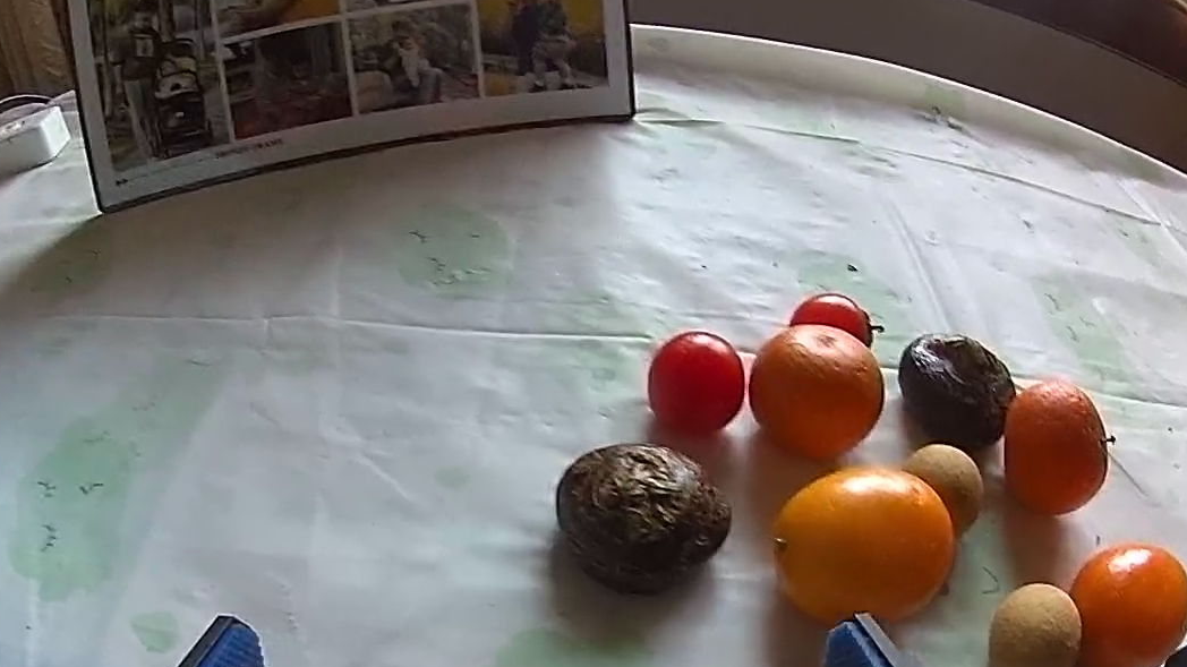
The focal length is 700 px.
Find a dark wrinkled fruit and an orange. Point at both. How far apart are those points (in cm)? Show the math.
Dark wrinkled fruit: at (642, 516), depth ≈ 15.3 cm
Orange: at (862, 537), depth ≈ 13.8 cm
Difference across the image ≈ 4.7 cm
Depth difference = 15.3 - 13.8 = 1.5 cm
Straight-line distance = sqrt(difference across the image^2 + depth difference^2) = sqrt(4.7^2 + 1.5^2) = 4.9 cm
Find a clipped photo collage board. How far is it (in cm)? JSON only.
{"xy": [296, 31], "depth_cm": 29.0}
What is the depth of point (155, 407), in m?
0.208
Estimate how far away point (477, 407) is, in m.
0.206
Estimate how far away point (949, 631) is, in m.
0.152
